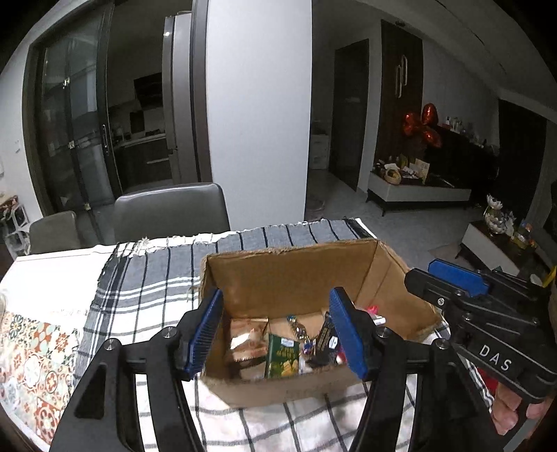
**Question:** From the camera's point of view, how much farther is point (370, 190) than point (210, 148), in m? Digits only.
**Answer:** 1.18

**Question:** Report the depth value at point (158, 152). Answer in m. Digits only.
**Answer:** 2.67

**Question:** For this image, determine the depth of point (407, 143). Answer in m. Digits only.
**Answer:** 2.04

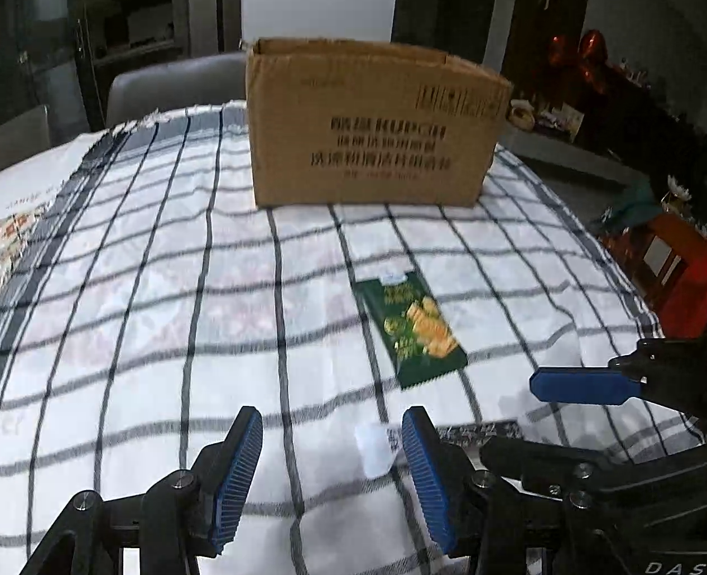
**Question:** From the camera's point of view, how much farther is point (544, 408) than point (566, 475), in m? Digits only.
**Answer:** 0.11

**Question:** Report the depth value at point (308, 211). Answer in m. Digits only.
**Answer:** 0.32

**Question:** For this image, determine the depth of point (446, 520). Answer in m. Digits only.
**Answer:** 0.06

